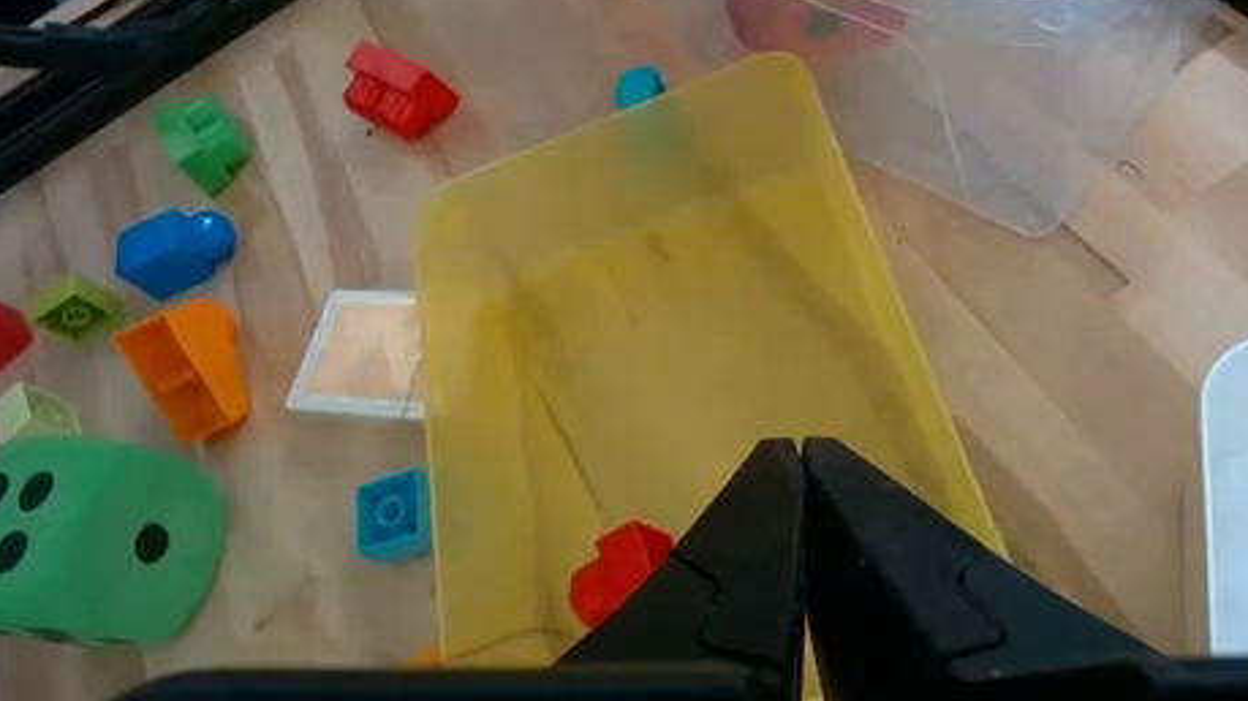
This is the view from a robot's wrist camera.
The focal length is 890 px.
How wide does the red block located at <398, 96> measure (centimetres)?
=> 4.1 centimetres
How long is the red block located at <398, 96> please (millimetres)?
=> 60 millimetres
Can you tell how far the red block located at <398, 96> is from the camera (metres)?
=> 0.508 metres
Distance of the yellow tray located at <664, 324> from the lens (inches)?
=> 16.4 inches
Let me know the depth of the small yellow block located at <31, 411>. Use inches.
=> 18.6 inches
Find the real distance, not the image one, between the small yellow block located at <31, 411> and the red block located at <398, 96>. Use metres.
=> 0.260 metres
